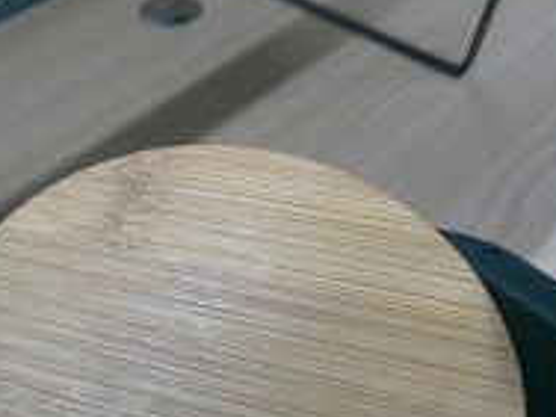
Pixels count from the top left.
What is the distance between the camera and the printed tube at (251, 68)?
I can't spot any printed tube.
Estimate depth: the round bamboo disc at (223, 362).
The round bamboo disc at (223, 362) sits about 7.6 cm away.
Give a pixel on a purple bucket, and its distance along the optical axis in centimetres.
No purple bucket in view, so I can't say.
